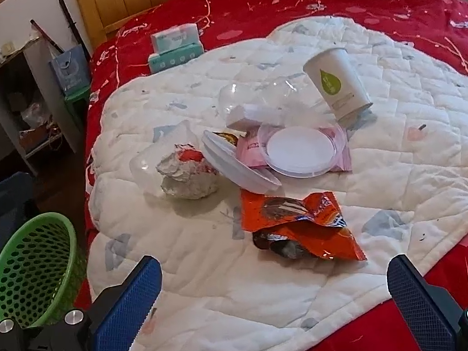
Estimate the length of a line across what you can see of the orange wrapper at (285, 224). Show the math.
Real size ≈ 8.3 cm
Endpoints: (241, 224), (346, 226)
Apparent size = √((346 − 241)² + (226 − 224)²) = 105 px
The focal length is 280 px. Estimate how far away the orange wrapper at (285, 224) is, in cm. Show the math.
Depth = focal length × real size ÷ apparent size = 280 × 8.3 ÷ 105 = 22.1 cm
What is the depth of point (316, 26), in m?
0.733
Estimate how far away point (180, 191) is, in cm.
27.0
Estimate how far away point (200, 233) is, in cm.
26.2
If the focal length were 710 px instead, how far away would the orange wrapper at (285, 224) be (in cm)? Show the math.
Depth = focal length × real size ÷ apparent size = 710 × 8.3 ÷ 105 = 56.1 cm
